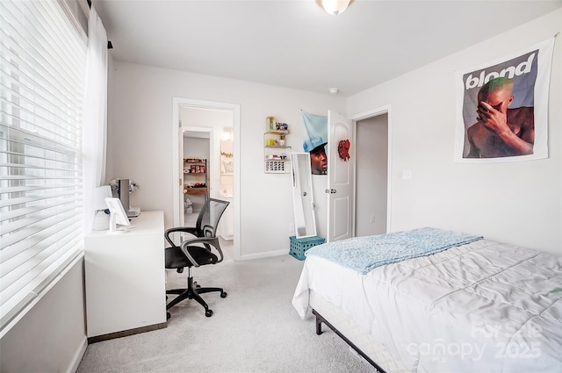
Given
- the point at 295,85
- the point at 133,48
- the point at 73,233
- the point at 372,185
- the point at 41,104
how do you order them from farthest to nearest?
the point at 372,185 → the point at 295,85 → the point at 133,48 → the point at 73,233 → the point at 41,104

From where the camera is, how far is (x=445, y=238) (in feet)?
7.07

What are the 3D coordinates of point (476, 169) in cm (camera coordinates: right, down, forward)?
(192, -16, 243)

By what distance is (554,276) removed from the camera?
4.61ft

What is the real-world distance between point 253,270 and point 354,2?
113 inches

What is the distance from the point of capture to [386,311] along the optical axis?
1.24 metres

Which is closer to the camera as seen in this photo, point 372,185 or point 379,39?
point 379,39

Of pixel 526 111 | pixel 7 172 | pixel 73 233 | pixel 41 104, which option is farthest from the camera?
pixel 526 111

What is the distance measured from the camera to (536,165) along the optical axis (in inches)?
80.4

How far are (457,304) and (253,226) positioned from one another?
2.71 meters

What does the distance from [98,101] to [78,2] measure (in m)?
0.67

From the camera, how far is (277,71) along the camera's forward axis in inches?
122

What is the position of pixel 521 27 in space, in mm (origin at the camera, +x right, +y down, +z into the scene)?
(2066, -1367, 2123)

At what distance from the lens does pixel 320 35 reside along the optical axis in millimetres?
2275

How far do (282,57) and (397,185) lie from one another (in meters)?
2.15

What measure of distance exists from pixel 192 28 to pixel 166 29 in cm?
24

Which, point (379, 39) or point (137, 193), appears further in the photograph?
point (137, 193)

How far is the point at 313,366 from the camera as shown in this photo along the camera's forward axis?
5.00 feet

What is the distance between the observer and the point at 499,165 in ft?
7.43

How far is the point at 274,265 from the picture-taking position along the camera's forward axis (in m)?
3.27

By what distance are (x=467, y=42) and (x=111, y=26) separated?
3295mm

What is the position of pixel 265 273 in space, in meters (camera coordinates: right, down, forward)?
(-0.19, 1.06, 3.00)

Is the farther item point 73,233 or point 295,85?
point 295,85
